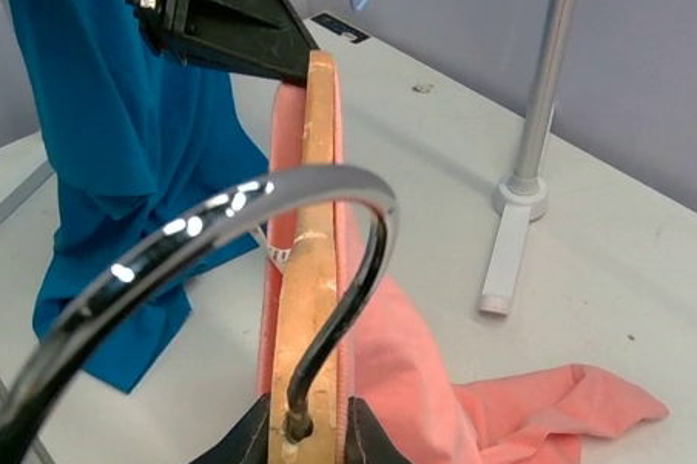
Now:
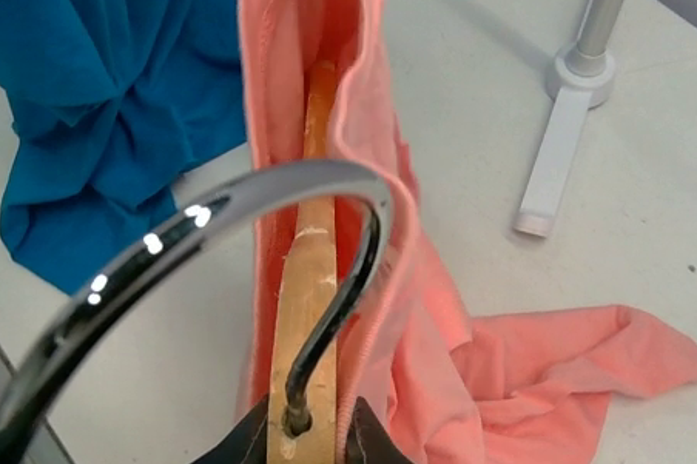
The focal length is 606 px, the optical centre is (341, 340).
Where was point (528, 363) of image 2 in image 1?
[501, 414]
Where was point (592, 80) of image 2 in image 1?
[530, 198]
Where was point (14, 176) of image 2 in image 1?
[48, 280]
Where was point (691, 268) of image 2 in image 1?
[630, 338]
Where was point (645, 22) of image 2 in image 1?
[567, 160]
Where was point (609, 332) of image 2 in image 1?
[569, 386]
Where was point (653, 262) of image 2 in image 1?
[598, 334]
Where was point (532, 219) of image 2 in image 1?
[493, 299]
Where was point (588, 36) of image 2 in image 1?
[522, 164]
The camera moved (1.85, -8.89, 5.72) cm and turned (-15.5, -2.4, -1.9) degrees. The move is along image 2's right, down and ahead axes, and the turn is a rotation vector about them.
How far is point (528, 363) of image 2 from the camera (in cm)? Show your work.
Same point in image 1: (501, 414)
Lens distortion: small
With the camera's turn undone = (501, 414) rotated by (15.5, 2.4, 1.9) degrees = (529, 255)
Shift in y = 255 - 363 = -108 px
Pixels from centre = 255 - 340 = -85 px
Depth = (focal length * move down - pixels from centre * move ahead) / shift = (606 * (-8.89) - (-85) * 5.72) / (-108) = (-5387.34 - (-486.2)) / (-108) = -4901.14 / (-108) = 45.4 cm
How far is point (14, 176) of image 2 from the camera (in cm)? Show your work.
Same point in image 1: (48, 280)
Lens distortion: small
With the camera's turn undone = (48, 280) rotated by (15.5, 2.4, 1.9) degrees = (65, 98)
Shift in y = 98 - 176 = -78 px
Pixels from centre = 98 - 340 = -242 px
Depth = (focal length * move down - pixels from centre * move ahead) / shift = (606 * (-8.89) - (-242) * 5.72) / (-78) = (-5387.34 - (-1384.24)) / (-78) = -4003.1 / (-78) = 51.3 cm
